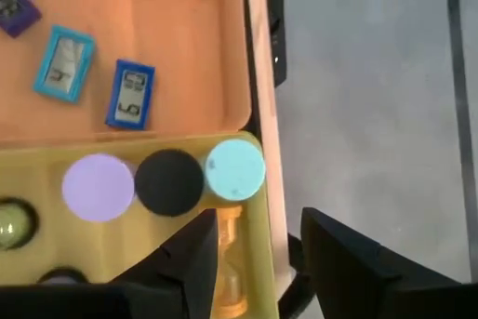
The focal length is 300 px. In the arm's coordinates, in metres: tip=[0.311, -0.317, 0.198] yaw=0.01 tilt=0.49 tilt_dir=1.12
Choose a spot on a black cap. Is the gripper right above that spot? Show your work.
Black cap: at (169, 175)
Going straight down, the gripper lands at: (201, 199)
Offset right in the picture ≈ -0.033 m
Offset up in the picture ≈ 0.020 m
Picture right, in the arm's axes = (cos(yaw), sin(yaw)) = (cos(0.01), sin(0.01)) = (1.000, 0.010)
Picture up, in the arm's axes = (-sin(yaw), cos(yaw)) = (-0.010, 1.000)
Move = offset right × picture right + offset up × picture up = -0.033 × (1.000, 0.010) + 0.020 × (-0.010, 1.000) = (-0.033, 0.020) m
Target = tip + move = (0.311, -0.317) + (-0.033, 0.020) = (0.278, -0.297) m
Distance to move = √((-0.033)² + 0.020²) = 0.039 m
Lined up (within 0.02 m)? 0.039 ≥ 0.02, so no
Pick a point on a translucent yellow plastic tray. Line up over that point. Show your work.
Translucent yellow plastic tray: at (101, 247)
Going straight down, the gripper lands at: (201, 199)
Offset right in the picture ≈ -0.093 m
Offset up in the picture ≈ -0.045 m
Picture right, in the arm's axes = (cos(yaw), sin(yaw)) = (cos(0.01), sin(0.01)) = (1.000, 0.010)
Picture up, in the arm's axes = (-sin(yaw), cos(yaw)) = (-0.010, 1.000)
Move = offset right × picture right + offset up × picture up = -0.093 × (1.000, 0.010) + (-0.045) × (-0.010, 1.000) = (-0.093, -0.046) m
Target = tip + move = (0.311, -0.317) + (-0.093, -0.046) = (0.218, -0.363) m
Distance to move = √((-0.093)² + (-0.046)²) = 0.104 m
Lined up already (within 0.02 m)? 0.104 ≥ 0.02, so no
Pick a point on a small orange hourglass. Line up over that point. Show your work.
Small orange hourglass: at (229, 291)
Going straight down, the gripper lands at: (201, 199)
Offset right in the picture ≈ 0.022 m
Offset up in the picture ≈ -0.081 m
Picture right, in the arm's axes = (cos(yaw), sin(yaw)) = (cos(0.01), sin(0.01)) = (1.000, 0.010)
Picture up, in the arm's axes = (-sin(yaw), cos(yaw)) = (-0.010, 1.000)
Move = offset right × picture right + offset up × picture up = 0.022 × (1.000, 0.010) + (-0.081) × (-0.010, 1.000) = (0.023, -0.081) m
Target = tip + move = (0.311, -0.317) + (0.023, -0.081) = (0.334, -0.398) m
Distance to move = √(0.023² + (-0.081)²) = 0.084 m
Lined up already (within 0.02 m)? 0.084 ≥ 0.02, so no
